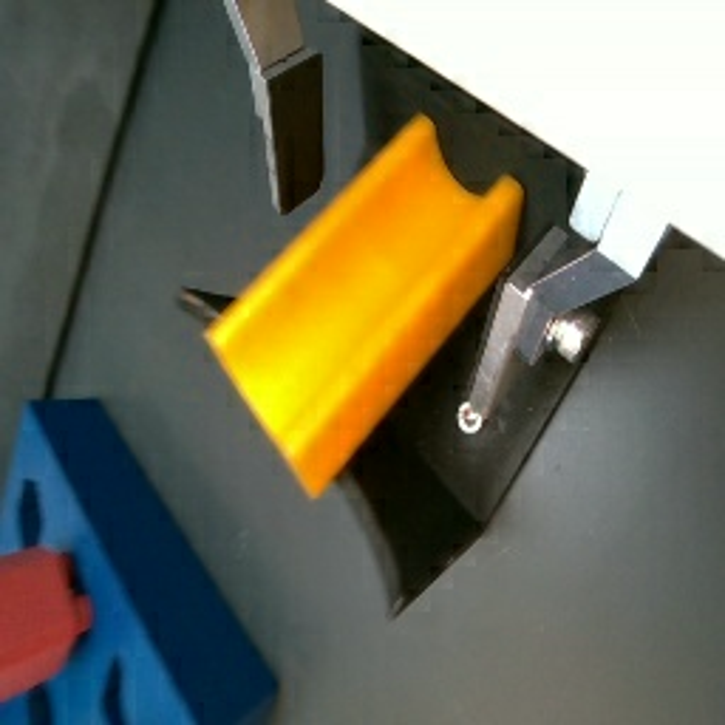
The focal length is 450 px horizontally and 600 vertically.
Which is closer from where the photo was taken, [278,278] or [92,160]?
[278,278]

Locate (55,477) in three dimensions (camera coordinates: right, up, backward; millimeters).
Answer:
(-191, -54, -281)

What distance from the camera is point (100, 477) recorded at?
289mm

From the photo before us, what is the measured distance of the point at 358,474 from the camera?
15.0 centimetres

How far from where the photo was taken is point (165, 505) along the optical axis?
11.73 inches

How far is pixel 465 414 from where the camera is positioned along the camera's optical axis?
0.574 ft

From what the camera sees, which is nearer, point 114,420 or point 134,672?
point 134,672

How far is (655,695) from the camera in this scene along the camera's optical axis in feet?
0.487

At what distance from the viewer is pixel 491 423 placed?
17.4cm

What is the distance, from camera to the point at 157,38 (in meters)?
0.314

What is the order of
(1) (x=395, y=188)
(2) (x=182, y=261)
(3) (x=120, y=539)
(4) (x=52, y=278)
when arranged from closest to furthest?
(1) (x=395, y=188) → (3) (x=120, y=539) → (2) (x=182, y=261) → (4) (x=52, y=278)

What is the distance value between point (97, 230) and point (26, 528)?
0.575 feet

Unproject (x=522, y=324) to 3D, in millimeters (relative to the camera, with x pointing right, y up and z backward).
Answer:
(42, 8, -109)

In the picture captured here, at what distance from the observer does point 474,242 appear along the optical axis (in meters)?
0.142

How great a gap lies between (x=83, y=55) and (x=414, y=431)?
0.307 m

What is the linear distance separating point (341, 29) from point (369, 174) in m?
0.103

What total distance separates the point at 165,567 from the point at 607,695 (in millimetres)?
227

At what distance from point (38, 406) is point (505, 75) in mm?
347

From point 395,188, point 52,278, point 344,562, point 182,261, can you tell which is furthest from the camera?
point 52,278

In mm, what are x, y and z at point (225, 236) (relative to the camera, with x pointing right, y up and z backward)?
(-79, 59, -270)

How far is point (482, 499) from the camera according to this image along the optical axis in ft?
0.575

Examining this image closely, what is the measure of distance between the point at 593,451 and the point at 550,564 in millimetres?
36

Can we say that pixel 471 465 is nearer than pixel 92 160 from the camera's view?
Yes
